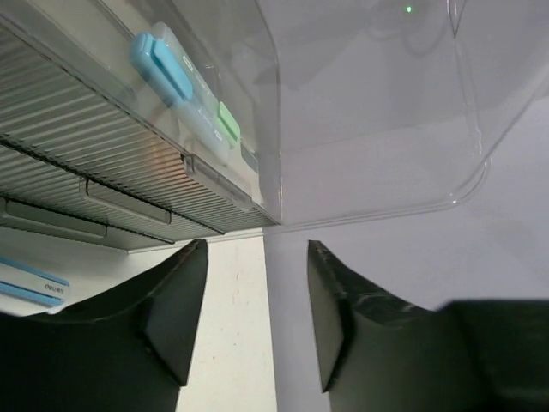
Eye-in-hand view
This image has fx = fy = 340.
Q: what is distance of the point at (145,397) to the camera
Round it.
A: 8 centimeters.
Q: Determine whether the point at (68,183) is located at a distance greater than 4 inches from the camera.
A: Yep.
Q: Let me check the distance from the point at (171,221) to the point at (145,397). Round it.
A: 16 centimeters.
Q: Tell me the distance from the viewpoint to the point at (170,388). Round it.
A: 10 centimeters.
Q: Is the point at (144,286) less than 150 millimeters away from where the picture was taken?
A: Yep.
